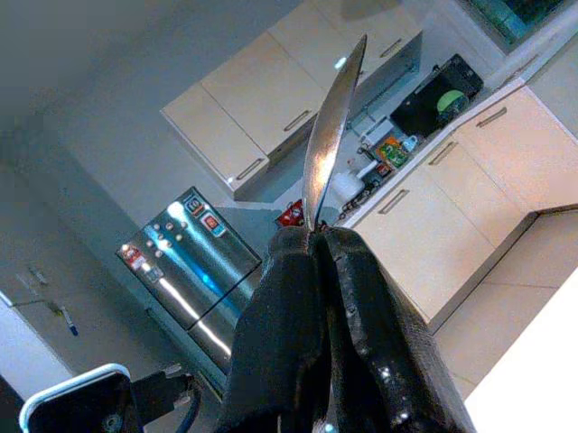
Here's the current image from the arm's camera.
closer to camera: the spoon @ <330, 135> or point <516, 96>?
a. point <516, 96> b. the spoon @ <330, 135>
b. the spoon @ <330, 135>
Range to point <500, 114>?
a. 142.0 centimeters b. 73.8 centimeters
a. 142.0 centimeters
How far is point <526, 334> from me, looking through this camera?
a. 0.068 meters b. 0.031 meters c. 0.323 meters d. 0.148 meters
c. 0.323 meters
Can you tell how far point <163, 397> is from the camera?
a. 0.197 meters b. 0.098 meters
a. 0.197 meters
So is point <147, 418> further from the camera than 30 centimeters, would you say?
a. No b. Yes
a. No
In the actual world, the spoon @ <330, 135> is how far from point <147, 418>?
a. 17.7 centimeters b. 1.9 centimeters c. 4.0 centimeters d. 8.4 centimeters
a. 17.7 centimeters
